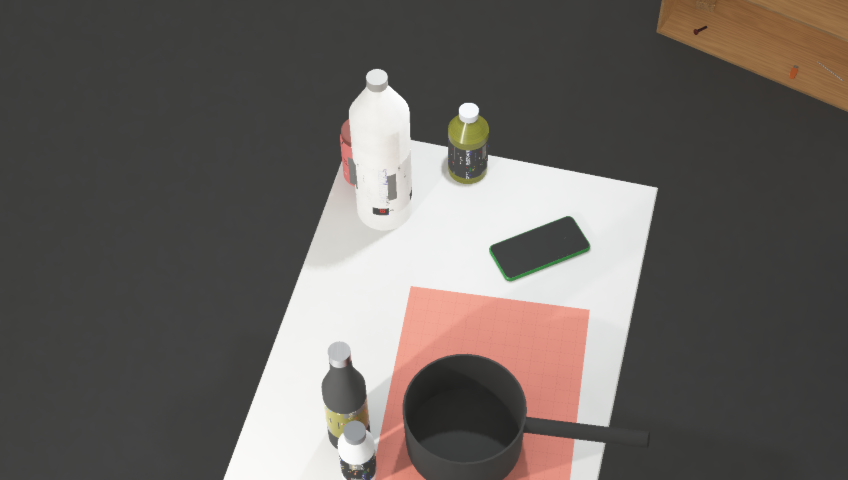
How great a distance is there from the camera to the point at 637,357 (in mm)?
3051

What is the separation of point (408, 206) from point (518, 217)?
176mm

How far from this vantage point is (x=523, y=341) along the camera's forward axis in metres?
2.077

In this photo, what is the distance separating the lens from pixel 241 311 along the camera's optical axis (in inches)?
123.31

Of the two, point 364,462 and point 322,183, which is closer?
point 364,462

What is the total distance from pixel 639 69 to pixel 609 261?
1.469m

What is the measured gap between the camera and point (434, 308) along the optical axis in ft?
6.928

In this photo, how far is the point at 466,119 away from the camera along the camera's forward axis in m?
2.140

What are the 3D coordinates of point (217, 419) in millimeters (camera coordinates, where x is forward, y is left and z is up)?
(2978, 440, -382)

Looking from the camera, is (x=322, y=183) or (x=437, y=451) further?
(x=322, y=183)

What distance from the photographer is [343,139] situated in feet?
7.092

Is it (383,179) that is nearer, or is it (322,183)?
(383,179)

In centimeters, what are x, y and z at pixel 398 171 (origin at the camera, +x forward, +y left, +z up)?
(208.6, 3.8, 10.2)

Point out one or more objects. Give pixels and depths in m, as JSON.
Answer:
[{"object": "pot", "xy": [480, 421], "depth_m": 1.997}, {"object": "phone", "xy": [539, 248], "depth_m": 2.162}]

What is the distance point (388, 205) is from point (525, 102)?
4.568 feet

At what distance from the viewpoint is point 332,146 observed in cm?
339.9

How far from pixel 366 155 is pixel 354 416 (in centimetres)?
39.4

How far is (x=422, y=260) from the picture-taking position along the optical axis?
216.2 cm
